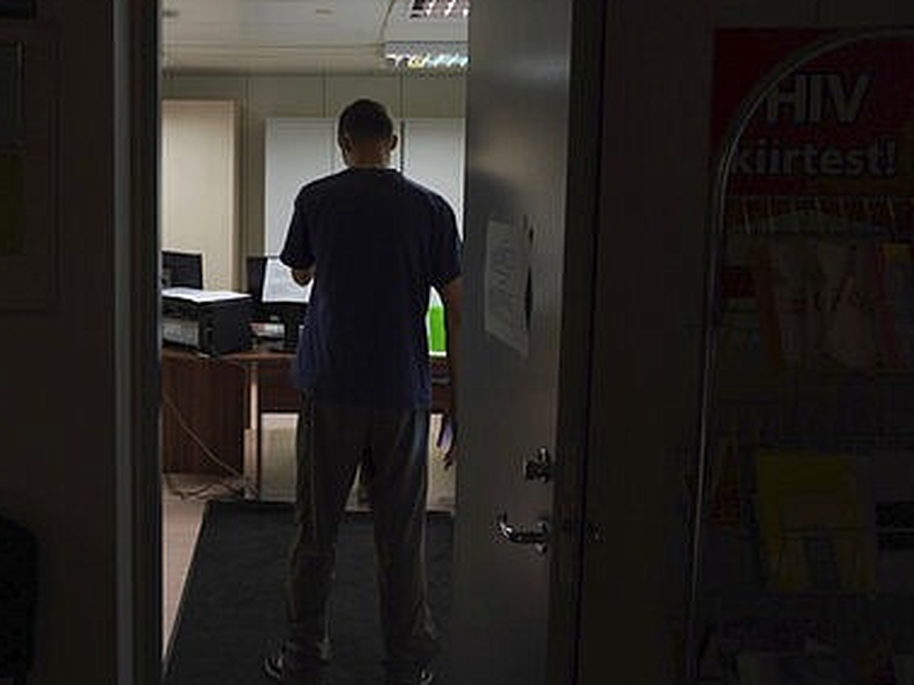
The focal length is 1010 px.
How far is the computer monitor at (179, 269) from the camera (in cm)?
473.8
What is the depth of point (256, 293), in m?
4.754
